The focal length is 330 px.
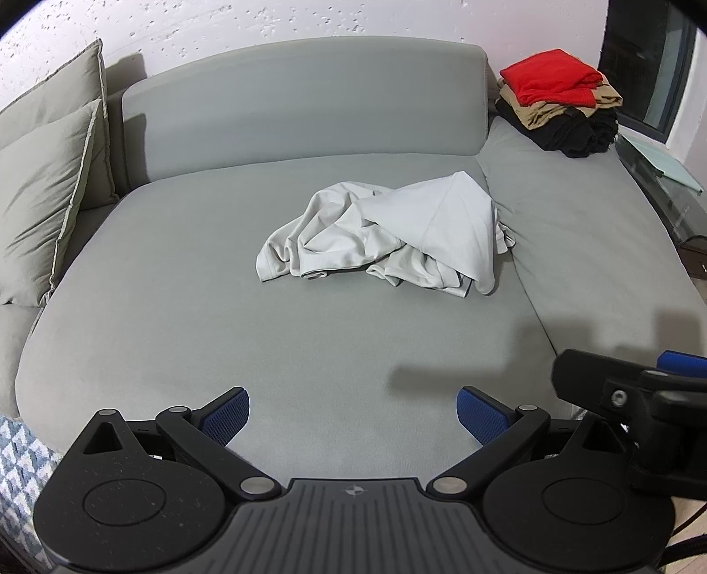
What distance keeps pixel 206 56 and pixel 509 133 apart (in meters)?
0.707

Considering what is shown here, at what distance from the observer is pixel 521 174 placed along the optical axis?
473mm

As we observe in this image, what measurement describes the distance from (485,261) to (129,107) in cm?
83.6

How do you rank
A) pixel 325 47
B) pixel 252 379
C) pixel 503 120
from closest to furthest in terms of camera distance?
pixel 252 379 < pixel 325 47 < pixel 503 120

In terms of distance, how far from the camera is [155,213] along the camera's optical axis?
507 millimetres

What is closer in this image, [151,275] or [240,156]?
[151,275]

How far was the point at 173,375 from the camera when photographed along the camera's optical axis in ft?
0.975

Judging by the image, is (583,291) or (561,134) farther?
(561,134)

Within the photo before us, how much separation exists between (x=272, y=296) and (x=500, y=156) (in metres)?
0.479

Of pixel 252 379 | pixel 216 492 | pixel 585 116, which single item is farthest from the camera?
pixel 585 116

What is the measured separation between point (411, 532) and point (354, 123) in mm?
662

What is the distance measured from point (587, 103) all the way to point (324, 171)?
0.506 meters

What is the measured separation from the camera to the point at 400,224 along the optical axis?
1.169 feet

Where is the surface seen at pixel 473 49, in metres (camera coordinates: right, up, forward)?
(0.223, 0.540, 0.476)

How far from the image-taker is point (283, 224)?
0.446 metres

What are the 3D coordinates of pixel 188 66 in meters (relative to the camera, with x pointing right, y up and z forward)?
(-0.389, 0.557, 0.497)

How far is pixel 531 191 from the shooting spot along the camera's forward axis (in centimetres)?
44.4

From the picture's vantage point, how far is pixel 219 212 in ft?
1.579

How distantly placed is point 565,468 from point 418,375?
8.86 inches

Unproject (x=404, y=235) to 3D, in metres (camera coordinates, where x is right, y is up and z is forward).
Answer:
(0.046, 0.090, 0.354)

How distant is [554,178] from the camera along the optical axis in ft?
1.425

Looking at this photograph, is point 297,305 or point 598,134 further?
point 598,134

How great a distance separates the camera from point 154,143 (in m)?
0.569
